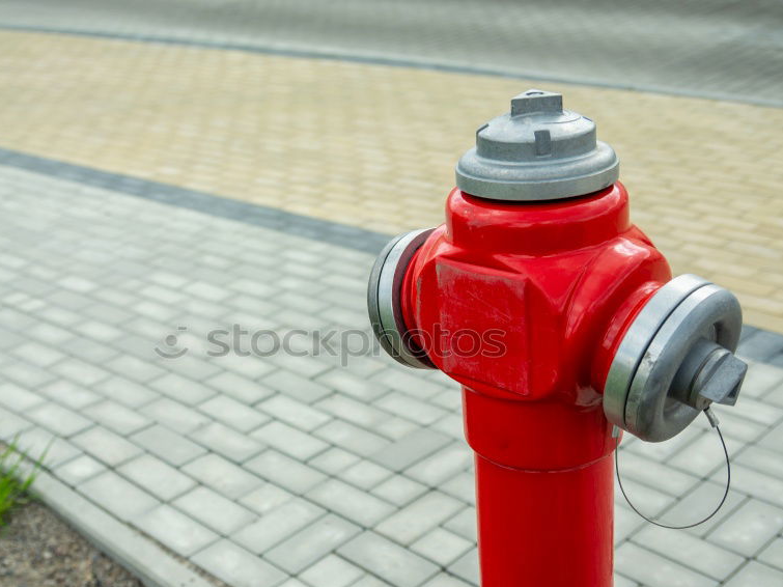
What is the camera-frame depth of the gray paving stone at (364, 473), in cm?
351.2
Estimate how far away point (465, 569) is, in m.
3.01
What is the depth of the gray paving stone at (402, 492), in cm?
340.6
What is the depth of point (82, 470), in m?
3.62
